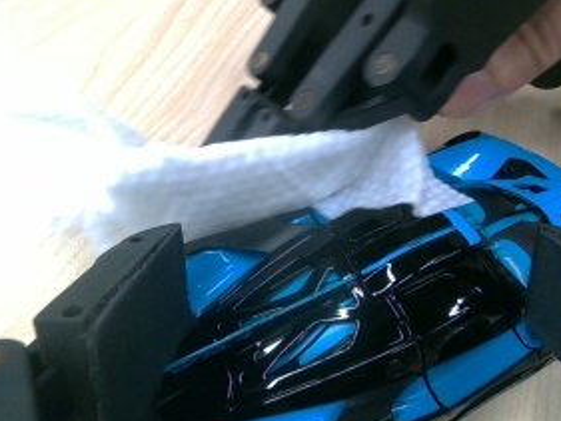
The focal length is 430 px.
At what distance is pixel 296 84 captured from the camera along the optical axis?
12.9cm

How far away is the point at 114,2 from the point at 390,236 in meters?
0.221

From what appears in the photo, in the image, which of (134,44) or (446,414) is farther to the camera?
(134,44)

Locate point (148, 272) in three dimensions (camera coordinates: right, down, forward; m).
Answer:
(-0.022, 0.010, 0.075)

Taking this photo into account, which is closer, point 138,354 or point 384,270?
point 138,354

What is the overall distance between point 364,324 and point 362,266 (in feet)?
0.042

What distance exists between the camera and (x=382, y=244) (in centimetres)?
9.9

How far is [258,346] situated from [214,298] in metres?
0.017

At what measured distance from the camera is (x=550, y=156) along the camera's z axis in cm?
16.1

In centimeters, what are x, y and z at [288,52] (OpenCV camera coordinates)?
(0.3, -4.4, 12.3)

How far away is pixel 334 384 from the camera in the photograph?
0.284 ft

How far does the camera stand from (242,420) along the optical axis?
85 millimetres

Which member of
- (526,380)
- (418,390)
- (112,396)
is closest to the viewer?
(112,396)

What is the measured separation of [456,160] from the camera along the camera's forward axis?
0.422 ft

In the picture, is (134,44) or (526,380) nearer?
(526,380)

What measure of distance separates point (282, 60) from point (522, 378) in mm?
104

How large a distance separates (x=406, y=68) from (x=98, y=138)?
8.5cm

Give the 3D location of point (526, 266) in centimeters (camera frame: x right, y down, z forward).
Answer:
(6.1, 1.4, 10.2)

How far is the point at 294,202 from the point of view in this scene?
113mm

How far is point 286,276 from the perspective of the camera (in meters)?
0.099

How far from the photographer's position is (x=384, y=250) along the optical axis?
3.82 inches

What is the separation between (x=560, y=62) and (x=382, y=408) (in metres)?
0.146

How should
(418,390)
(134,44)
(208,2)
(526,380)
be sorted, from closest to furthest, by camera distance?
1. (418,390)
2. (526,380)
3. (134,44)
4. (208,2)
